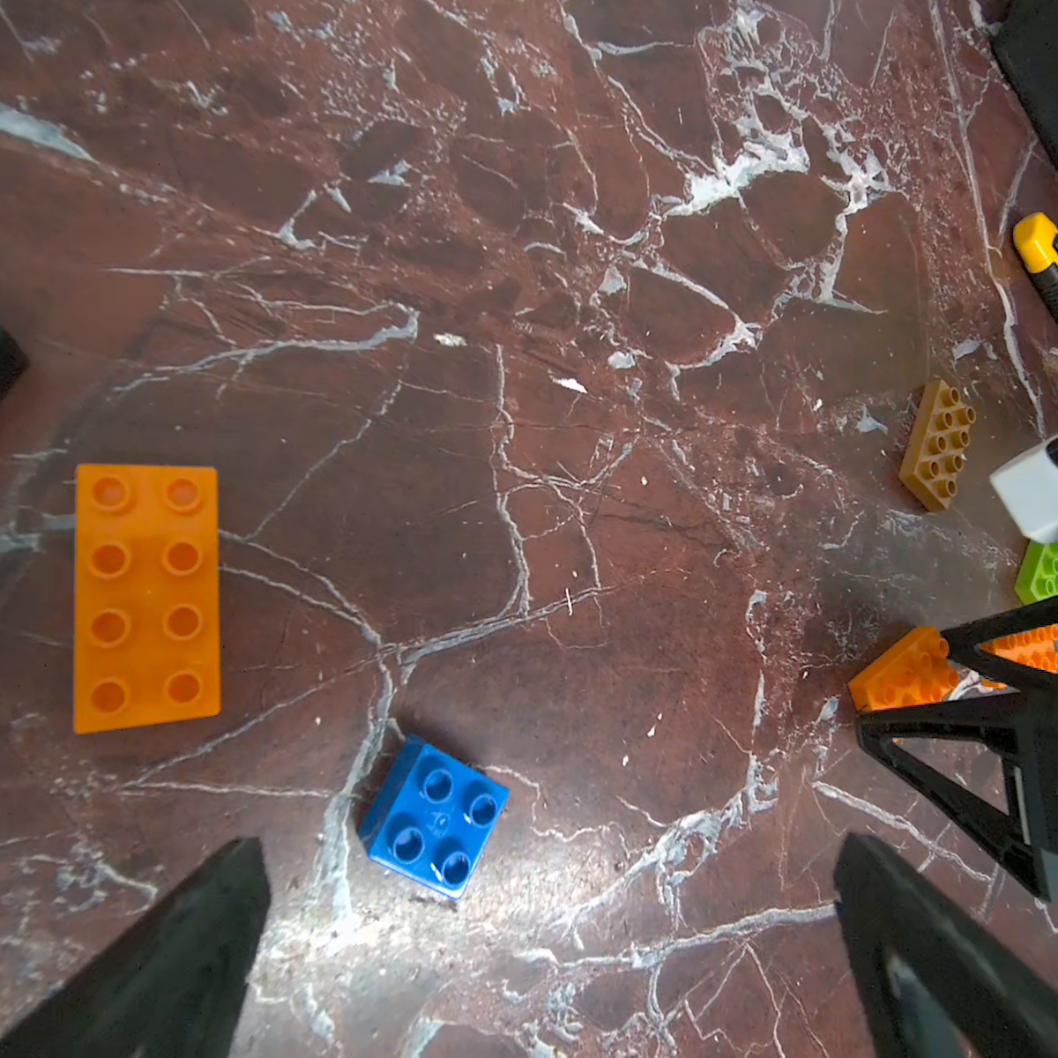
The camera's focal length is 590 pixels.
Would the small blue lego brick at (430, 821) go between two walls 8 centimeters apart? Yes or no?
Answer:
yes
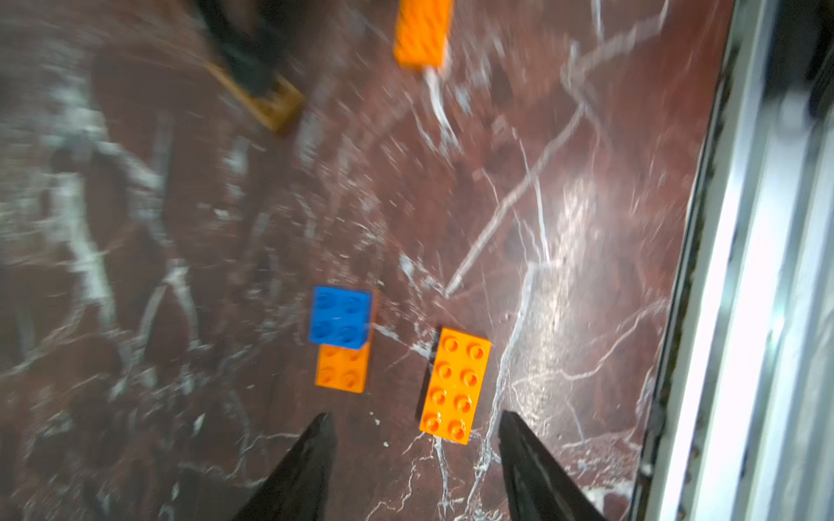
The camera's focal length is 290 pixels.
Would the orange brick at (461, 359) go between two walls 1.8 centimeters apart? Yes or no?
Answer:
no
